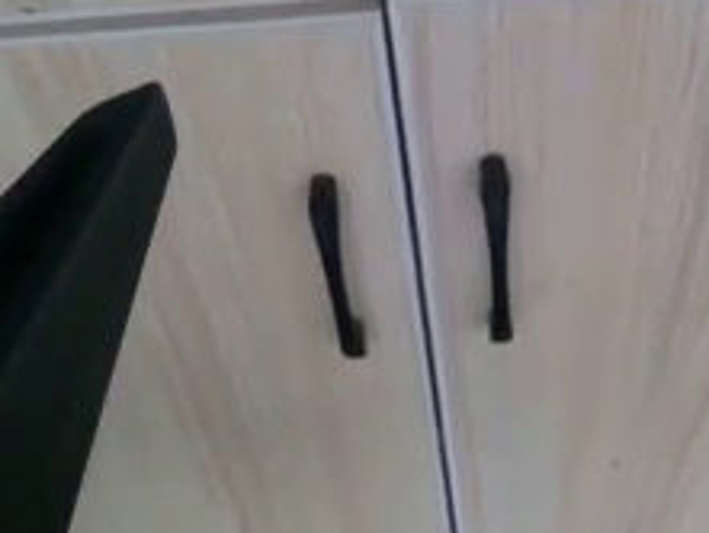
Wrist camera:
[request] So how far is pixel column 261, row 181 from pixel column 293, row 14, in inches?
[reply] 4.2
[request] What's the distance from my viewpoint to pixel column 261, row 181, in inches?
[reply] 19.2
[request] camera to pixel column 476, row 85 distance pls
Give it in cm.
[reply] 43.9
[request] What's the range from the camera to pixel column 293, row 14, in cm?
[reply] 40.1
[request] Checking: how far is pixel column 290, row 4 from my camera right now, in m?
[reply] 0.396
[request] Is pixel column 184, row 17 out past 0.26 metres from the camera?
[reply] Yes.
